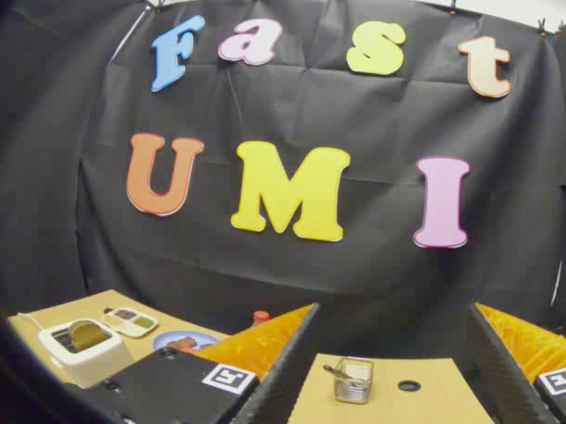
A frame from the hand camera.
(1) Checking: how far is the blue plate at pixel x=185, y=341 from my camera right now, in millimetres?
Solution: 764 mm
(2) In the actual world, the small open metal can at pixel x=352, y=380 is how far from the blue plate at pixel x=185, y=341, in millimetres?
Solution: 488 mm
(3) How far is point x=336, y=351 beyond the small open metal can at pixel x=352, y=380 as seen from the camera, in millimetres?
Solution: 341 mm
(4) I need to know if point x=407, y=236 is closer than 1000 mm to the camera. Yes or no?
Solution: yes
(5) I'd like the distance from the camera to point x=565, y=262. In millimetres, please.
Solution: 585 mm
